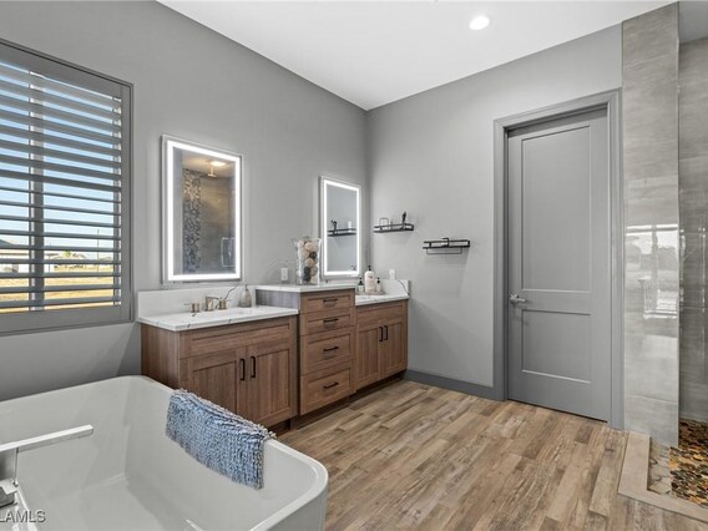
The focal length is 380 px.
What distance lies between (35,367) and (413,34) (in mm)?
3290

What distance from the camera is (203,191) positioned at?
2.83 m

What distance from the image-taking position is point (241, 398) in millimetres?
2469

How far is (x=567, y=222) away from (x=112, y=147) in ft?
11.0

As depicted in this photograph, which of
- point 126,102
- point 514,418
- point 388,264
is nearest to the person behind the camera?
point 126,102

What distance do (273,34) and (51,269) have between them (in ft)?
7.29

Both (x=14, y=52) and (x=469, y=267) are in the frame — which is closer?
(x=14, y=52)

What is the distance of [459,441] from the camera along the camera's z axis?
2.60m

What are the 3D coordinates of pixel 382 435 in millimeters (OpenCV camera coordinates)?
(200, 1207, 2703)

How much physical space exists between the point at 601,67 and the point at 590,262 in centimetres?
146

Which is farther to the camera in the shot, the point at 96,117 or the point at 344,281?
the point at 344,281

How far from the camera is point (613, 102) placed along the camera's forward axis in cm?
278

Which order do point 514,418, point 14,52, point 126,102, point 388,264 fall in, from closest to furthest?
point 14,52 → point 126,102 → point 514,418 → point 388,264

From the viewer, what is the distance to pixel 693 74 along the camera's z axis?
9.56 feet

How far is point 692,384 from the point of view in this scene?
2919 millimetres

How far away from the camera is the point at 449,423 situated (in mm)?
2905

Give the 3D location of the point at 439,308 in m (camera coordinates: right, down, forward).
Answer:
(0.84, 0.42, 3.75)

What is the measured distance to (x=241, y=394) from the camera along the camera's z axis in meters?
2.47

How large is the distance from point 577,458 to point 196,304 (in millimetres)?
2682

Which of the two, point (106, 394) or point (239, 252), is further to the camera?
point (239, 252)

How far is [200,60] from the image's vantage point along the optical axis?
2789 mm

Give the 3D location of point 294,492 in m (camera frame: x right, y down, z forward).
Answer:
(-0.21, 0.81, 1.36)

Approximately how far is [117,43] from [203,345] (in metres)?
1.96
